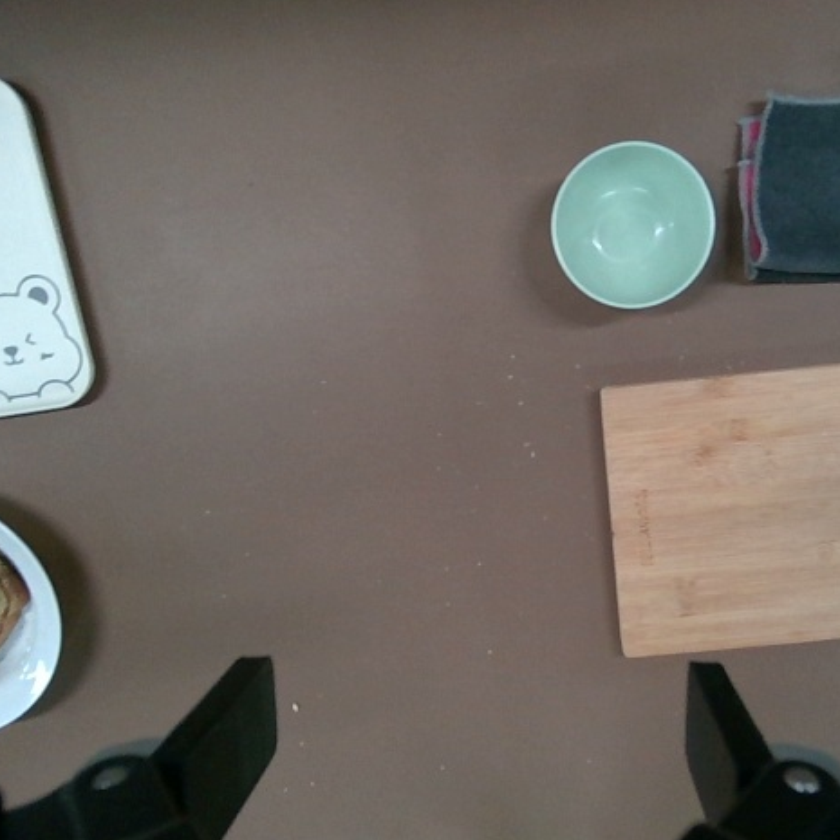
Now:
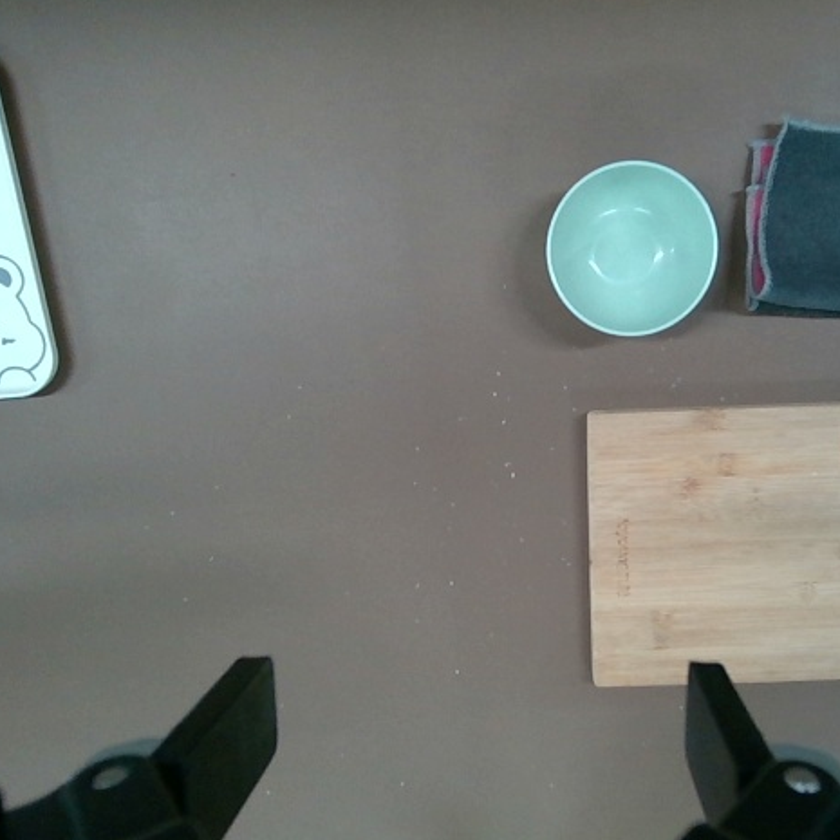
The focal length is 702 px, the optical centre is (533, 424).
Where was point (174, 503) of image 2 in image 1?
[209, 501]
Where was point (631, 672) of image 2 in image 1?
[659, 641]
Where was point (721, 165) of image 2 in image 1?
[713, 143]
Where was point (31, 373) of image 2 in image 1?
[69, 384]
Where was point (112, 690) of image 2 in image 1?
[157, 690]
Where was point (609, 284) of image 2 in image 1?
[613, 263]
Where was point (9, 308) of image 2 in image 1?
[47, 324]
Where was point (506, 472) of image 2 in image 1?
[526, 451]
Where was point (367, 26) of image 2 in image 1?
[370, 36]
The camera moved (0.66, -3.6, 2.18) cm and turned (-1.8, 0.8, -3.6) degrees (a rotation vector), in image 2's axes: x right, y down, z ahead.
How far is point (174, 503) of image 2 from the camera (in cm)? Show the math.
In image 1: (209, 501)
Lens distortion: small
Without the rotation = (209, 501) rotated by (1.8, -0.8, 3.6) degrees = (194, 458)
Parallax in y = 458 − 503 = -45 px
Pixels from centre = 458 − 424 = 34 px
Depth = (focal length × move down − pixels from centre × move ahead) / parallax = (702 × (-3.6) − 34 × 2.18) / (-45) = (-2527.2 − 74.12) / (-45) = -2601.32 / (-45) = 57.8 cm
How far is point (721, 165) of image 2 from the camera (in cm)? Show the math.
In image 1: (713, 143)
Lens distortion: small
Without the rotation = (713, 143) rotated by (1.8, -0.8, 3.6) degrees = (723, 130)
Parallax in y = 130 − 165 = -35 px
Pixels from centre = 130 − 424 = -294 px
Depth = (focal length × move down − pixels from centre × move ahead) / parallax = (702 × (-3.6) − (-294) × 2.18) / (-35) = (-2527.2 − (-640.92)) / (-35) = -1886.28 / (-35) = 53.9 cm
